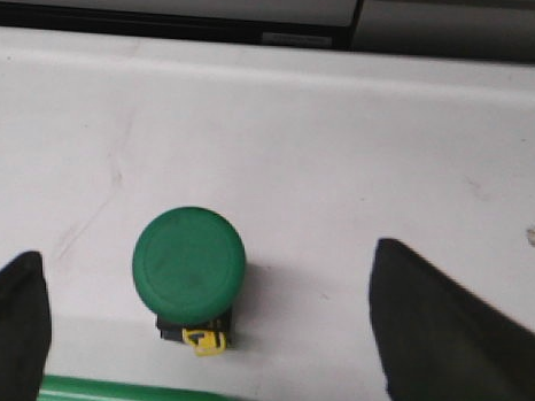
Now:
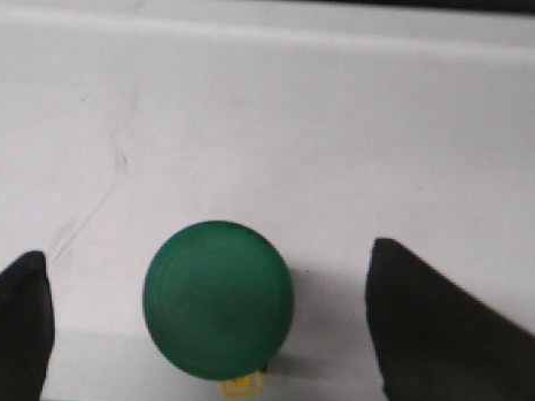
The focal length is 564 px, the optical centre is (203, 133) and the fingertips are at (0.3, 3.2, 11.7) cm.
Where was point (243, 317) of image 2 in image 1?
[207, 276]
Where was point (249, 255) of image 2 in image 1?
[214, 231]
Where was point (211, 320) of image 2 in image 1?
[182, 278]
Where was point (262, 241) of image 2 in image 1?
[224, 222]
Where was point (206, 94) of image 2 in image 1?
[189, 121]
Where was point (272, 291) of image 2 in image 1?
[230, 257]
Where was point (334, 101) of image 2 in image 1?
[294, 127]
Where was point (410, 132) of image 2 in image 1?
[355, 153]
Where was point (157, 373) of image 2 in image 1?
[143, 351]
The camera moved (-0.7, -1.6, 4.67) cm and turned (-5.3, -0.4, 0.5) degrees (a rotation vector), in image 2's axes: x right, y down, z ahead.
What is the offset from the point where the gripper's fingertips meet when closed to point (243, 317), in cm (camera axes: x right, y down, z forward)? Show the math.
Same point in image 1: (207, 276)
Lens distortion: small
Corrected for the turn = (207, 276) rotated by (5.3, 0.4, -0.5) degrees = (212, 222)
Parallax in y = 222 - 317 = -95 px
Pixels from centre = 222 - 133 = 89 px
Depth = (focal length * move down - pixels from centre * move ahead) / parallax = (564 * (-1.6) - 89 * 4.67) / (-95) = (-902.4 - 415.63) / (-95) = -1318.03 / (-95) = 13.9 cm
Right of the camera = (x - centre x) * depth / focal length = (243 - 203) * 13.9 / 564 = 1.0 cm
Down from the camera = (y - centre y) * depth / focal length = (317 - 133) * 13.9 / 564 = 4.5 cm
From the fingertips = (right, down, depth) - fingertips = (1.0, 4.5, 13.9) - (0.3, 3.2, 11.7) = (0.7, 1.3, 2.2) cm
If I closed now, would that point be between the fingertips? no
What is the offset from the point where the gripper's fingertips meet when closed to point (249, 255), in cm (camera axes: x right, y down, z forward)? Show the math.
Same point in image 1: (214, 231)
Lens distortion: small
Corrected for the turn = (214, 231) rotated by (5.3, 0.4, -0.5) degrees = (218, 178)
Parallax in y = 178 - 255 = -77 px
Pixels from centre = 178 - 133 = 45 px
Depth = (focal length * move down - pixels from centre * move ahead) / parallax = (564 * (-1.6) - 45 * 4.67) / (-77) = (-902.4 - 210.15) / (-77) = -1112.55 / (-77) = 14.4 cm
Right of the camera = (x - centre x) * depth / focal length = (249 - 203) * 14.4 / 564 = 1.2 cm
Down from the camera = (y - centre y) * depth / focal length = (255 - 133) * 14.4 / 564 = 3.1 cm
From the fingertips = (right, down, depth) - fingertips = (1.2, 3.1, 14.4) - (0.3, 3.2, 11.7) = (0.9, -0.1, 2.7) cm
If I closed now, would that point be between the fingertips? no
